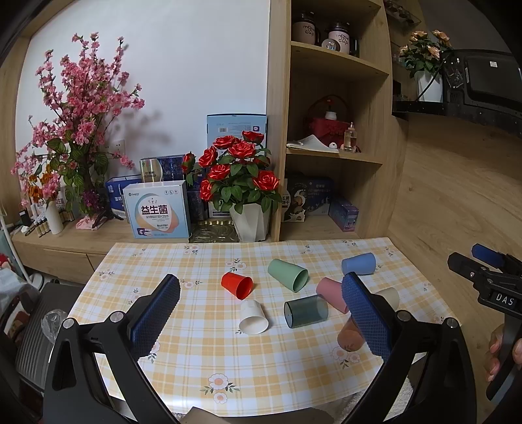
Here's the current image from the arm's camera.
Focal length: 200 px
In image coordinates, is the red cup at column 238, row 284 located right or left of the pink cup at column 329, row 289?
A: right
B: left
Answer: B
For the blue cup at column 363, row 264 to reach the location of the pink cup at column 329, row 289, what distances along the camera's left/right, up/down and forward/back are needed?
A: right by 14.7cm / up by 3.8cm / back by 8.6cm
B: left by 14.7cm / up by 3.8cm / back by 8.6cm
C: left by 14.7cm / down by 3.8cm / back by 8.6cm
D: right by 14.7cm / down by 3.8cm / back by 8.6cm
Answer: C
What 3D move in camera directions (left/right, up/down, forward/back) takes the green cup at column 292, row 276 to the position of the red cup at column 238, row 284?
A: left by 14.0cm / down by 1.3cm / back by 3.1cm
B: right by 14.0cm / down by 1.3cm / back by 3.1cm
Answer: A
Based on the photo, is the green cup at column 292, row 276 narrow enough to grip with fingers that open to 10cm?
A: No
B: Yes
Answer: B
